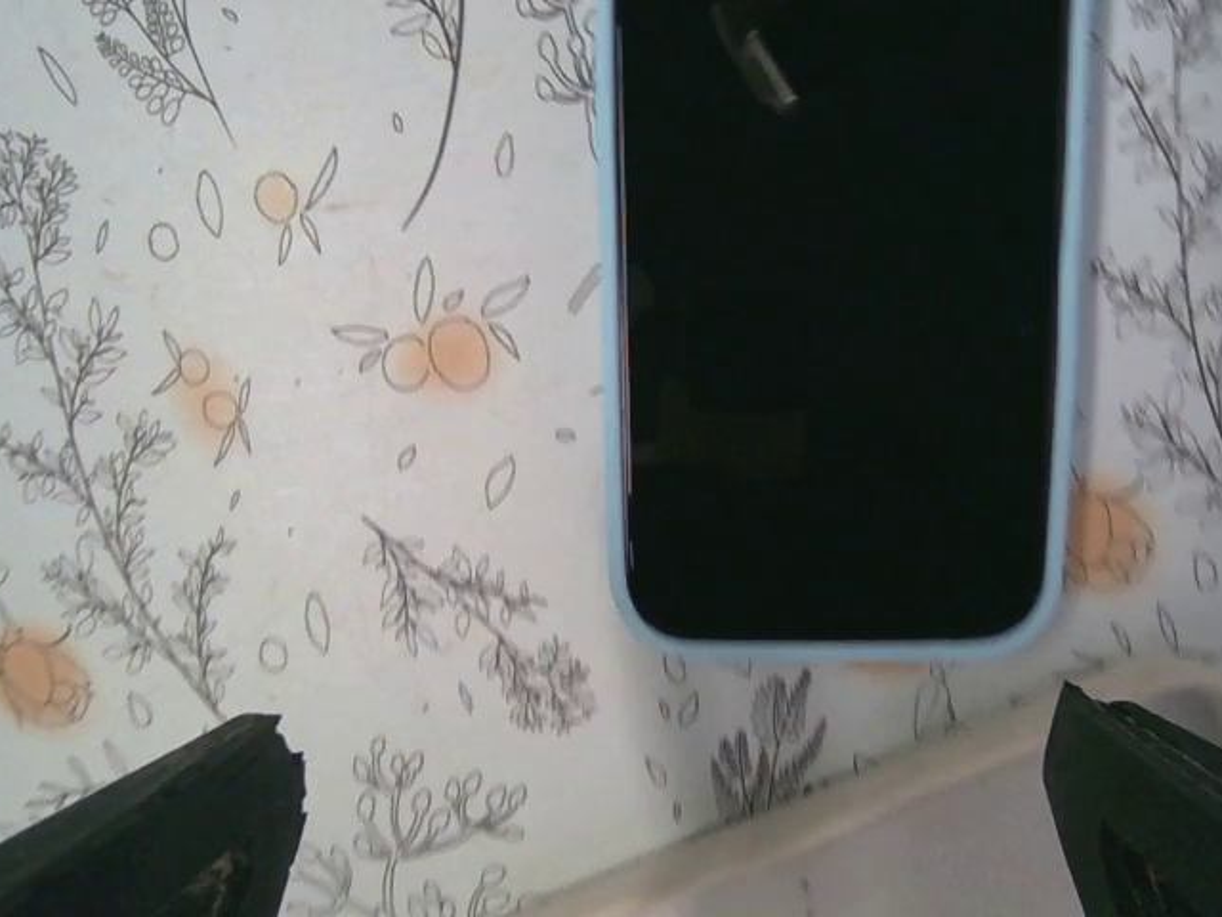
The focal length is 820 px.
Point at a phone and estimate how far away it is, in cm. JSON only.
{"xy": [841, 142], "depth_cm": 13.0}
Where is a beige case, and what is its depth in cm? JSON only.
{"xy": [921, 835], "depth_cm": 15.5}
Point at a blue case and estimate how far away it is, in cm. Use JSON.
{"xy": [1011, 640], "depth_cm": 13.9}
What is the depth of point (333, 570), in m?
0.15
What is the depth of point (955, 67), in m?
0.13
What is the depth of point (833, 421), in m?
0.14
